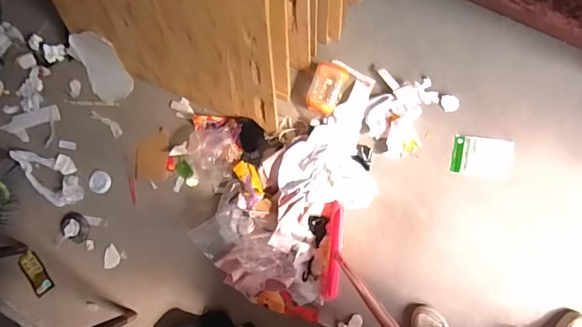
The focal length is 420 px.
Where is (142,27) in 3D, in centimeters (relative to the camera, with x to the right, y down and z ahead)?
(-45.8, -42.3, 144.5)

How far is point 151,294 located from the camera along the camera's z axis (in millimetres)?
1601

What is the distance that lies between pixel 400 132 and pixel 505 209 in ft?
1.375

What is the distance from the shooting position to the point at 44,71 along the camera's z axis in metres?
1.848

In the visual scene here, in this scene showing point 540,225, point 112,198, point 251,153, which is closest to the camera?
point 540,225

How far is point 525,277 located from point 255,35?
108.9cm

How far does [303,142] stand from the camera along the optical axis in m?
1.388

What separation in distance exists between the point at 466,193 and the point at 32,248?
65.23 inches

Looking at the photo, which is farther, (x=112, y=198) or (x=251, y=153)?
(x=112, y=198)

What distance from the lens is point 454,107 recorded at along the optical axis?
4.404 feet

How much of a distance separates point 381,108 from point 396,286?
0.589m

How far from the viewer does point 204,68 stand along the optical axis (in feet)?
4.637

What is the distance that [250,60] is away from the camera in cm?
124.8

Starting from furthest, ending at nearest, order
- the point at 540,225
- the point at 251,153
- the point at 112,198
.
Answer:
the point at 112,198
the point at 251,153
the point at 540,225

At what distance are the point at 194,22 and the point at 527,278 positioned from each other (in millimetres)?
1267

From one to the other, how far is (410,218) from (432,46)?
0.565 metres

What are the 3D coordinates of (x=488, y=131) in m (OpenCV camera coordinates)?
(0.629, -0.101, 1.292)

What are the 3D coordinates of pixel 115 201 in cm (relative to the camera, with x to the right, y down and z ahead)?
(-65.9, 15.4, 169.4)

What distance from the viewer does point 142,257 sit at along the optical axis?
1646mm

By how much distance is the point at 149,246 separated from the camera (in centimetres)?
164.2

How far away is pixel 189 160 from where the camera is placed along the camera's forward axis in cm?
157.2

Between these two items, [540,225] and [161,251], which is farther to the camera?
[161,251]

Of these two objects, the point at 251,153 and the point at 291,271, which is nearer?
the point at 291,271
